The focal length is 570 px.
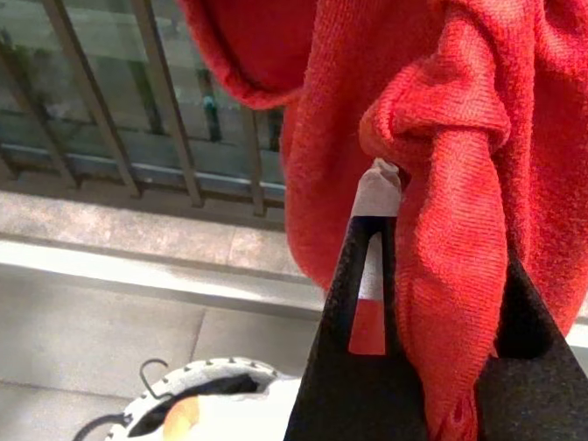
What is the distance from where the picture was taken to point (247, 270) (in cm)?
114.3

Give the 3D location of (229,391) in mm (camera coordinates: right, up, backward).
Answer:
(-106, -290, -996)

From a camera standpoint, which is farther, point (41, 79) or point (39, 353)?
point (39, 353)

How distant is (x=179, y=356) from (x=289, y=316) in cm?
25.5

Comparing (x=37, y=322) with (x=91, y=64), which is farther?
(x=37, y=322)

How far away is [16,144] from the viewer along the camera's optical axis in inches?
45.70

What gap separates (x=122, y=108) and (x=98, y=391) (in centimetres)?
63.9

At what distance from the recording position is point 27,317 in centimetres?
137.7

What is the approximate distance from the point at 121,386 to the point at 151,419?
33.3 cm

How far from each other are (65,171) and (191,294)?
0.377 meters

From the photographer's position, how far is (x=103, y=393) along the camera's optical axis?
4.222 ft

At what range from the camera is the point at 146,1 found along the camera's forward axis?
0.760 metres

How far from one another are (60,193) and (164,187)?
212 mm

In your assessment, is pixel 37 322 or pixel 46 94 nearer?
pixel 46 94

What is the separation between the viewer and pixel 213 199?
1.171 meters

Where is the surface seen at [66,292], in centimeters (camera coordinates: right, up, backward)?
(-52.1, -16.6, -140.2)

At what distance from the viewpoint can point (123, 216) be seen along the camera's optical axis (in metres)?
1.198

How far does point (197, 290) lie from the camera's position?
4.301 feet

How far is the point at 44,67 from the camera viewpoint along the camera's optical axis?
94.8cm

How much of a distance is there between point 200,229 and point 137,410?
14.33 inches

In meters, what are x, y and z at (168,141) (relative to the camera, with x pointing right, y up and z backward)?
(-0.221, 0.142, -1.049)
